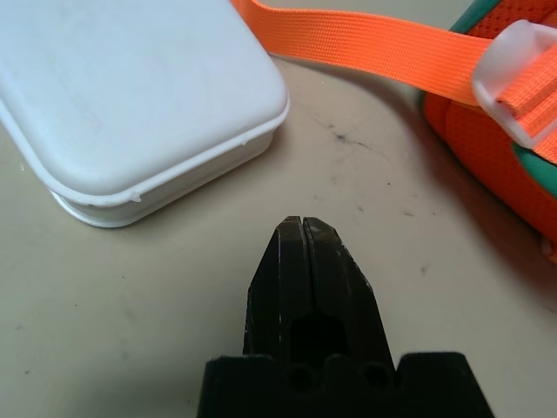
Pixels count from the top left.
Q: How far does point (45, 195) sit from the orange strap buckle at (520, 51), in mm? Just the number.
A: 161
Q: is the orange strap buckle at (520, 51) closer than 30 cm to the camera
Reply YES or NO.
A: YES
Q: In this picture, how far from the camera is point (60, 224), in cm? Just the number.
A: 11.0
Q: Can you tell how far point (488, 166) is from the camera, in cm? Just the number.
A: 16.4
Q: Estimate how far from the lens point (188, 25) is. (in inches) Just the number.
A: 4.9
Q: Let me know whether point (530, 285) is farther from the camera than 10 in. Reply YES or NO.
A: NO
